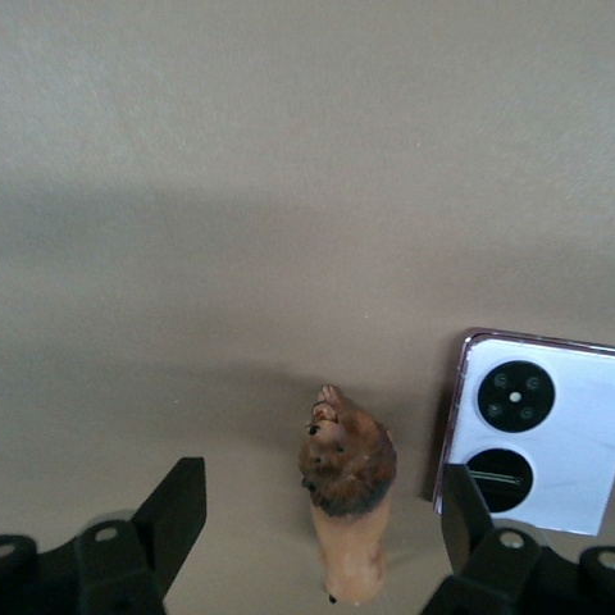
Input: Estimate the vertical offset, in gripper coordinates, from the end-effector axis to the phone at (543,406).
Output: Up 0.020 meters
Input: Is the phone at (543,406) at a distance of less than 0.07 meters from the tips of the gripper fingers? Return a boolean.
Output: False
